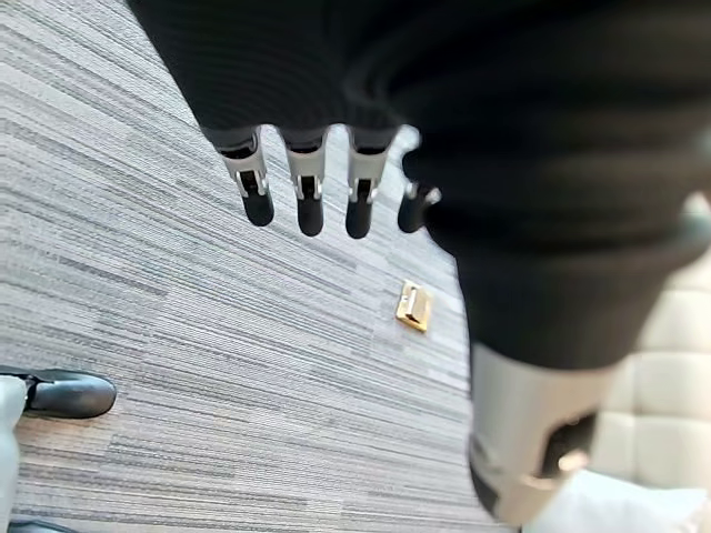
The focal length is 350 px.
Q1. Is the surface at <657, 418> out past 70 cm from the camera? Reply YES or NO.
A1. YES

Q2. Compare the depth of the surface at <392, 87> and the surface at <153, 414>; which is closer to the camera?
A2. Should be the surface at <392, 87>.

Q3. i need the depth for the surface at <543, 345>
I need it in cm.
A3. 6.1 cm, roughly.

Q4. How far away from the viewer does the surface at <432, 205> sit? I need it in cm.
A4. About 7.2 cm.

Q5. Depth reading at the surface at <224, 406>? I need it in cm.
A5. It's about 60.6 cm away.

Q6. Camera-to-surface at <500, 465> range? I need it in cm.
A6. 7.8 cm, roughly.

